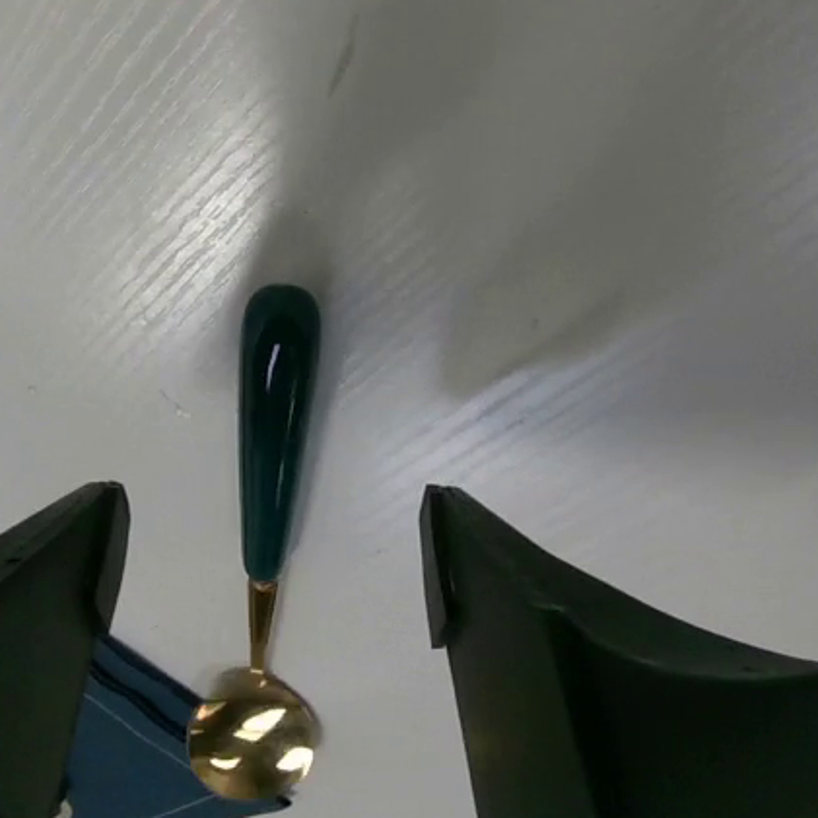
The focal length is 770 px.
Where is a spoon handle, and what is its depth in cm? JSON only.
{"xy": [280, 327], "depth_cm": 15.0}
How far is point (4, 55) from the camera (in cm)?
14.1
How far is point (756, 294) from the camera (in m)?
0.133
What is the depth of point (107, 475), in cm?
19.9
